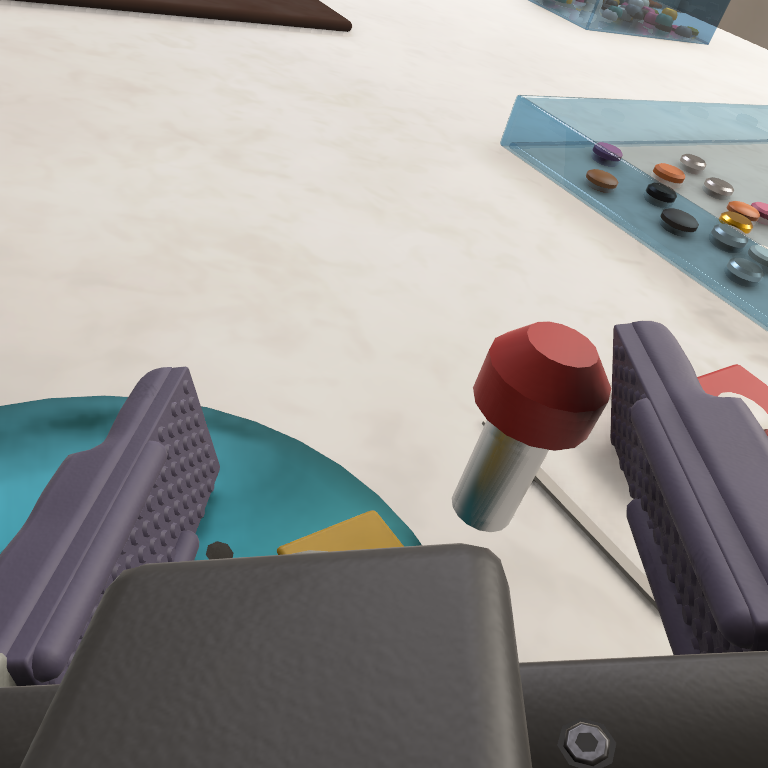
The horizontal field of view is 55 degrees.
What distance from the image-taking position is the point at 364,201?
0.49 meters

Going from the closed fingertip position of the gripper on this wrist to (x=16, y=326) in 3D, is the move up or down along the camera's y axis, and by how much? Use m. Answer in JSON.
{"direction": "up", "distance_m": 0.028}

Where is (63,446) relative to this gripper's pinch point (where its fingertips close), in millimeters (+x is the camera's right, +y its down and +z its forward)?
(-78, 11, 11)

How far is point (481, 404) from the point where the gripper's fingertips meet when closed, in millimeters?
18

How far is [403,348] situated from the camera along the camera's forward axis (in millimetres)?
368

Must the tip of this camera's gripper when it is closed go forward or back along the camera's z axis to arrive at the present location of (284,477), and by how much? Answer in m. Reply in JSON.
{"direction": "forward", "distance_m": 0.020}

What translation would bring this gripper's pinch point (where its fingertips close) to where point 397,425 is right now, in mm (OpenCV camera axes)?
(2, 15, 163)

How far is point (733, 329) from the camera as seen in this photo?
47.8 centimetres

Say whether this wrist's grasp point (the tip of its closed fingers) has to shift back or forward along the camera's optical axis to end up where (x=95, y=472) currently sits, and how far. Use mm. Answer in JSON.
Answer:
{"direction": "back", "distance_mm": 34}

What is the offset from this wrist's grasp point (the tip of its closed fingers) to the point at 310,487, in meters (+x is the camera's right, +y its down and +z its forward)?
(-0.022, 0.022, 0.020)

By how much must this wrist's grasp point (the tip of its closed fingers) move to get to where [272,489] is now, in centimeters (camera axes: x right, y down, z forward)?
(-3.0, 2.1, 1.6)

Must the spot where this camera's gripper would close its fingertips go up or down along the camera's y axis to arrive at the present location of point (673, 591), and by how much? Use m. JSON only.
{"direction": "down", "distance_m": 0.029}

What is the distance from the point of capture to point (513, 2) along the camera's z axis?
47.96 inches

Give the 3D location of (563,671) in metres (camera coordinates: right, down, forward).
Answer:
(0.017, 0.027, 0.069)

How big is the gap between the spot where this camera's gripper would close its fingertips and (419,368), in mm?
201

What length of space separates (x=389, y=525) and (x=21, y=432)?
88mm

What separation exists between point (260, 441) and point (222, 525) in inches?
1.17

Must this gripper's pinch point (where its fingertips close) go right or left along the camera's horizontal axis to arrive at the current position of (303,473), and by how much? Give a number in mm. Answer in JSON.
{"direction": "left", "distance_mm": 24}

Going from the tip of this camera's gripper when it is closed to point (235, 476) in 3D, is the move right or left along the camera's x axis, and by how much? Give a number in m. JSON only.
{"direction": "left", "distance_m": 0.039}

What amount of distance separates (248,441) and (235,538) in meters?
0.03
